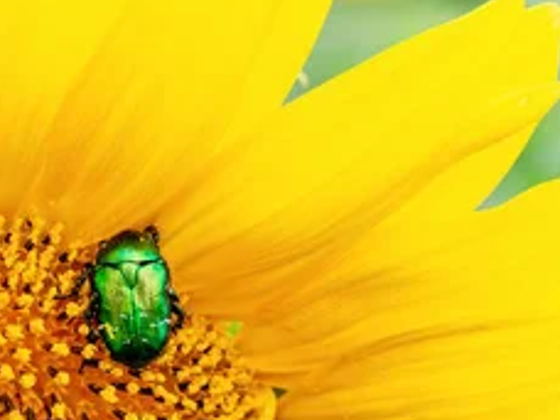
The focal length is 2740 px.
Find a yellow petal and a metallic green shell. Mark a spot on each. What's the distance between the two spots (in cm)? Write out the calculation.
Yellow petal: at (507, 379), depth ~ 36.9 cm
Metallic green shell: at (133, 298), depth ~ 36.0 cm
Gap across the image ~ 5.1 cm
Depth gap = 36.9 - 36.0 = 0.9 cm
Straight-line distance = sqrt(gap across the image**2 + depth gap**2) = sqrt(5.1**2 + 0.9**2) = 5.2 cm
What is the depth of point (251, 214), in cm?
36.0
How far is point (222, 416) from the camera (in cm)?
37.9
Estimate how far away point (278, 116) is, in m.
0.354
